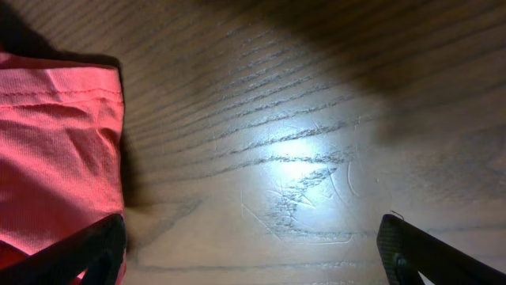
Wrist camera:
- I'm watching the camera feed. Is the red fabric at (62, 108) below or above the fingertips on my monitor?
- The red fabric at (62, 108) appears above the fingertips in the photo.
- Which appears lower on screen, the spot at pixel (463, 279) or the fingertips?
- In the photo, the spot at pixel (463, 279) appears lower than the fingertips.
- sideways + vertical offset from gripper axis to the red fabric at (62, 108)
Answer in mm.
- You'd move 100 mm left and 31 mm up.
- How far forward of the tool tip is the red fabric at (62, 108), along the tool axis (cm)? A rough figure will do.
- Approx. 6 cm.
